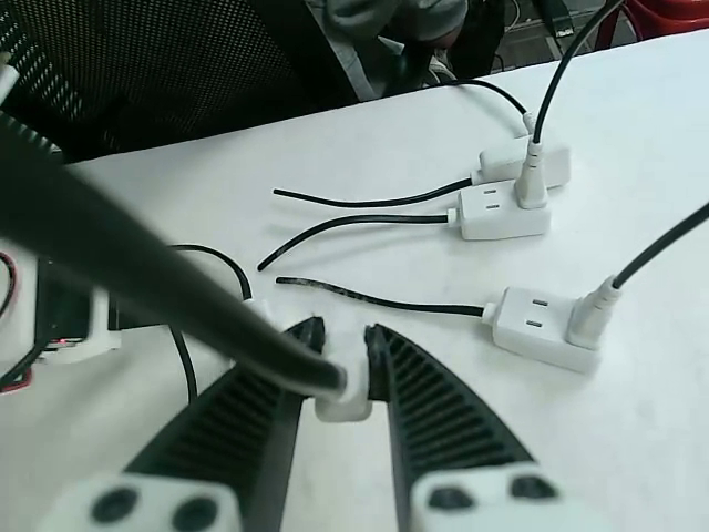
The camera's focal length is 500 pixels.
point (372, 467) camera range ... 0.234 m
point (352, 493) z distance from camera ... 0.229 m
closest between point (588, 463) and point (298, 200) ... point (588, 463)
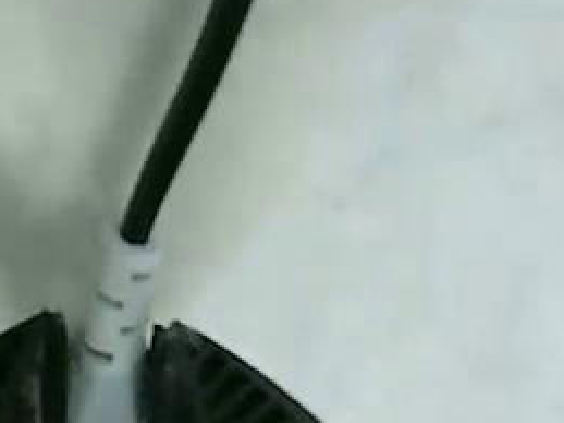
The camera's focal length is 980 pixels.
point (142, 402) camera range ... 0.125 m
point (467, 147) z distance from camera ... 0.115 m
closest between point (545, 421) and point (264, 53) ... point (264, 53)
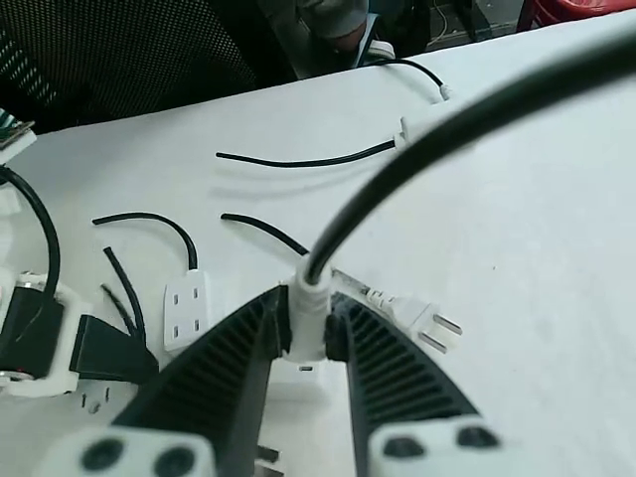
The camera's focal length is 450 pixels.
point (60, 211) camera range ... 0.359 m
point (397, 105) z distance from camera ... 0.347 m
closest between point (128, 83) and point (325, 102) ... point (325, 102)
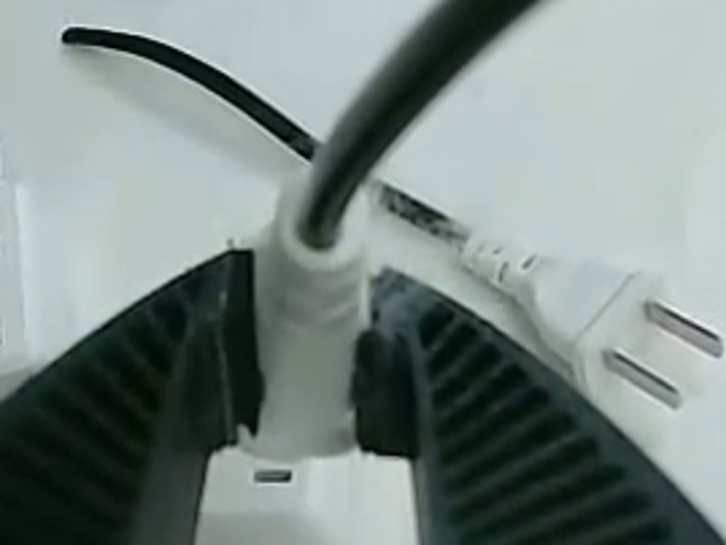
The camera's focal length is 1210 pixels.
point (411, 6) camera range ... 0.288 m
point (724, 492) z distance from camera ... 0.217 m
closest between point (198, 190) and point (55, 446) ... point (55, 446)
